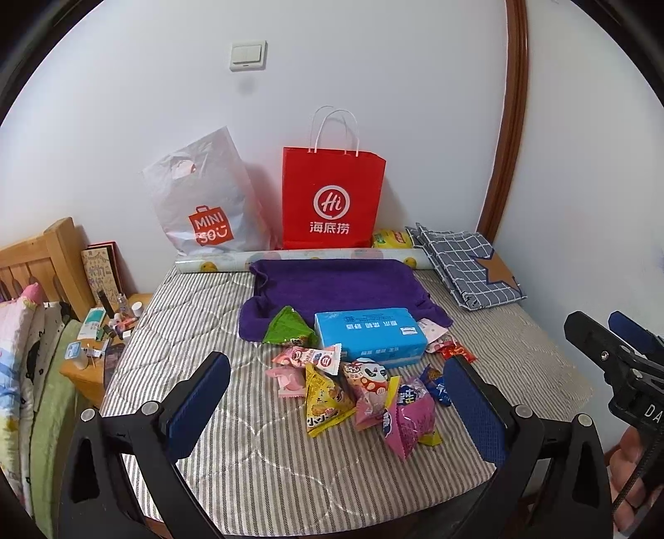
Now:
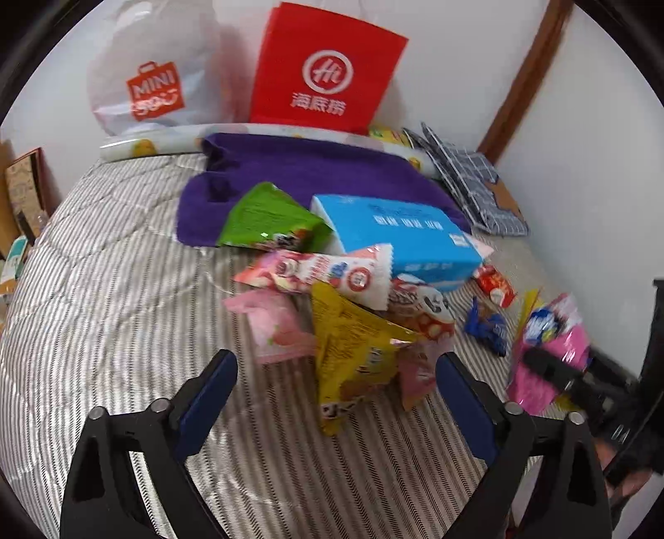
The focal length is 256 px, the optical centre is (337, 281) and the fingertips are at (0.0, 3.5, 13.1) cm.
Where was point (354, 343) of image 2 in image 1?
[316, 388]
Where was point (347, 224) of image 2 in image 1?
[328, 331]
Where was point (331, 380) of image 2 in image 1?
[308, 406]
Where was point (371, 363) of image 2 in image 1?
[321, 396]
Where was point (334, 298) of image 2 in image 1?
[312, 369]
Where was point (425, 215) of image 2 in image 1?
[385, 317]
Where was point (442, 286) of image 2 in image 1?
[401, 361]
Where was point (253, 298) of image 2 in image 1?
[280, 370]
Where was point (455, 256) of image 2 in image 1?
[401, 342]
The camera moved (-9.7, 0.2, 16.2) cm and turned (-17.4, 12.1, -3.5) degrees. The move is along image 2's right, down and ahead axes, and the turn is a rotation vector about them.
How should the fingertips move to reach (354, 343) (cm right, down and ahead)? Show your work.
Same point in image 1: (316, 388)
Lens distortion: small
With the camera's turn undone = (316, 388) rotated by (17.4, -12.1, 3.5) degrees = (259, 304)
Shift in x = 259 - 354 = -95 px
Pixels from centre = 259 - 337 = -78 px
Depth = (focal length * move right - pixels from centre * move ahead) / shift = (256 * (-9.7) - (-78) * 16.2) / (-95) = (-2483.2 - (-1263.6)) / (-95) = -1219.6 / (-95) = 12.8 cm
Right of the camera = (x - centre x) * depth / focal length = (354 - 337) * 12.8 / 256 = 0.9 cm
Down from the camera = (y - centre y) * depth / focal length = (343 - 281) * 12.8 / 256 = 3.1 cm
Offset = (right, down, depth) - fingertips = (0.9, 3.1, 12.8) - (0.0, 3.5, 13.1) = (0.9, -0.4, -0.3) cm
Between the fingers? yes
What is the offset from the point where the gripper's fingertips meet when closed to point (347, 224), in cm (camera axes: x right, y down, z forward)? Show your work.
Same point in image 1: (328, 331)
Lens distortion: small
With the camera's turn undone = (328, 331) rotated by (17.4, -12.1, 3.5) degrees = (272, 250)
Shift in x = 272 - 347 = -75 px
Pixels from centre = 272 - 337 = -65 px
Depth = (focal length * move right - pixels from centre * move ahead) / shift = (256 * (-9.7) - (-65) * 16.2) / (-75) = (-2483.2 - (-1053)) / (-75) = -1430.2 / (-75) = 19.1 cm
Right of the camera ≈ 0.8 cm
Down from the camera ≈ -4.4 cm
Offset = (right, down, depth) - fingertips = (0.8, -4.4, 19.1) - (0.0, 3.5, 13.1) = (0.8, -7.9, 6.0) cm
Between the fingers? no
